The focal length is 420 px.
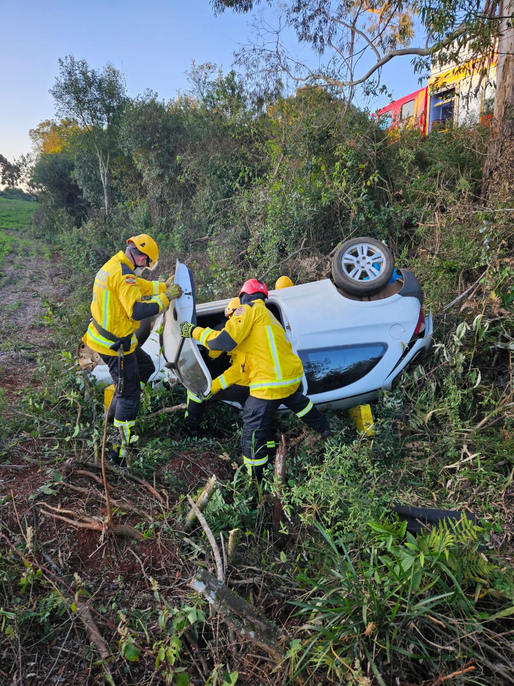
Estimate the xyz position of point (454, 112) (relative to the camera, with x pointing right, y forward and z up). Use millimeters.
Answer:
(4128, 8750, 4810)

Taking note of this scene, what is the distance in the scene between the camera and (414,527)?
2486 millimetres

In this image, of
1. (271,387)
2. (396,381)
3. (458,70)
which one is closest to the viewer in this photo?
(271,387)

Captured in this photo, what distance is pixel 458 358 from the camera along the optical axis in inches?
151

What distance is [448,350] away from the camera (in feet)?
13.2

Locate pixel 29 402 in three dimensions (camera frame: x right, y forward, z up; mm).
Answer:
(-2248, 4148, -591)

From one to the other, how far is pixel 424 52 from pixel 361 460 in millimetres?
8249

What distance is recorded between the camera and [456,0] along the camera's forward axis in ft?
17.2

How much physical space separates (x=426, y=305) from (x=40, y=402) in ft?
14.0

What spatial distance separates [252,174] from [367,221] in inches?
169

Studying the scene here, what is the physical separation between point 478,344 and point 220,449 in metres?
2.65

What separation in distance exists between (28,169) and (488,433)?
31.8m

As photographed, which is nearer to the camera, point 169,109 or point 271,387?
point 271,387

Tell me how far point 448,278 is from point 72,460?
435 cm

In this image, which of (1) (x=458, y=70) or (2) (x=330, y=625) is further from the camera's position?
(1) (x=458, y=70)

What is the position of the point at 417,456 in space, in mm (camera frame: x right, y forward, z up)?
(1330, 3479, -944)

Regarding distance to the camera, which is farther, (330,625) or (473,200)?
(473,200)

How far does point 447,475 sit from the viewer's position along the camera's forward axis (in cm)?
319

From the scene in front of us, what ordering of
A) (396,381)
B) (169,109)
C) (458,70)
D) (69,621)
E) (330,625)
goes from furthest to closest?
(169,109) → (458,70) → (396,381) → (69,621) → (330,625)

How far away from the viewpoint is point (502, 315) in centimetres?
390

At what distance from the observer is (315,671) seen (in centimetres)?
172

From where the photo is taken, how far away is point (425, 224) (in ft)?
17.5

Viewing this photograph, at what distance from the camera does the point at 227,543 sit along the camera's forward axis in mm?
2453
